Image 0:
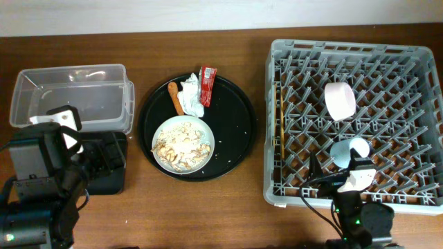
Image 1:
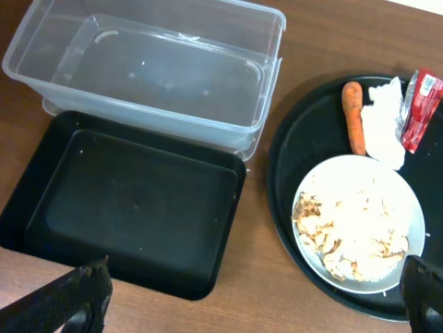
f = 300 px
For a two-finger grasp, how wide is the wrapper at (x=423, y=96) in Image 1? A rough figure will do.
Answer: 5 cm
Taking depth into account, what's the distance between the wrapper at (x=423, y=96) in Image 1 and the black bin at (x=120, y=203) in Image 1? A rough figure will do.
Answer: 48 cm
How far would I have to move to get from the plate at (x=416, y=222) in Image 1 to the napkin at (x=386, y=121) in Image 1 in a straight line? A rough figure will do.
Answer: 16 cm
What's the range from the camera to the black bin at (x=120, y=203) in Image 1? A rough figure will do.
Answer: 41 cm
